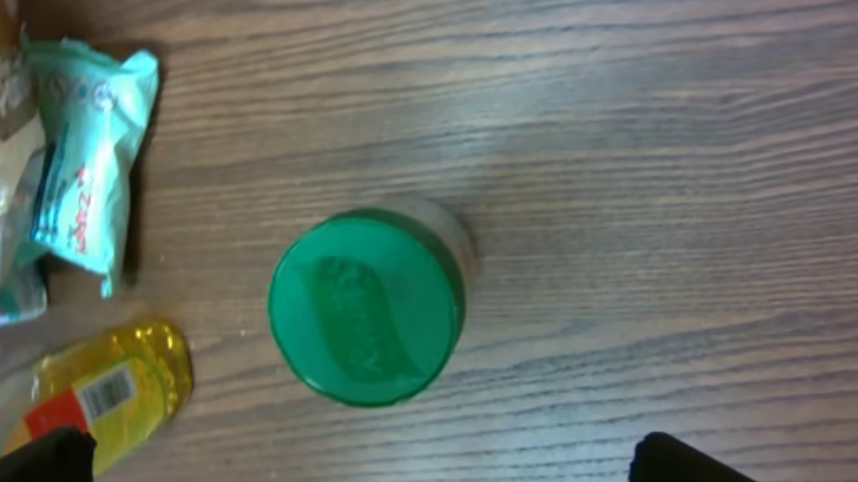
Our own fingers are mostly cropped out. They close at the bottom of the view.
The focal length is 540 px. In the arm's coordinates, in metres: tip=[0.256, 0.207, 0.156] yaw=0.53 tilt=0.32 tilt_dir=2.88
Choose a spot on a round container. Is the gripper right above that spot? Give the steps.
Round container: pixel (370, 290)
Going straight down, the gripper lands at: (434, 320)
Offset right in the image: about -0.020 m
Offset up in the image: about 0.009 m
Image right, in the arm's axes = (cos(yaw), sin(yaw)) = (cos(0.53), sin(0.53)) = (0.863, 0.506)
Image up, in the arm's axes = (-sin(yaw), cos(yaw)) = (-0.506, 0.863)
Move = offset right * image right + offset up * image up = -0.020 * (0.863, 0.506) + 0.009 * (-0.506, 0.863) = (-0.022, -0.002) m
Target = tip + move = (0.256, 0.207) + (-0.022, -0.002) = (0.234, 0.205) m
Length of the move = sqrt((-0.022)^2 + (-0.002)^2) = 0.022 m
Lined up (within 0.02 m)? 0.022 >= 0.02, so no
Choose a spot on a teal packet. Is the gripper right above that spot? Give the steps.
Teal packet: pixel (96, 89)
Going straight down, the gripper lands at: (434, 320)
Offset right in the image: about -0.169 m
Offset up in the image: about 0.081 m
Image right, in the arm's axes = (cos(yaw), sin(yaw)) = (cos(0.53), sin(0.53)) = (0.863, 0.506)
Image up, in the arm's axes = (-sin(yaw), cos(yaw)) = (-0.506, 0.863)
Move = offset right * image right + offset up * image up = -0.169 * (0.863, 0.506) + 0.081 * (-0.506, 0.863) = (-0.187, -0.016) m
Target = tip + move = (0.256, 0.207) + (-0.187, -0.016) = (0.069, 0.191) m
Length of the move = sqrt((-0.187)^2 + (-0.016)^2) = 0.188 m
Lined up (within 0.02 m)? 0.188 >= 0.02, so no
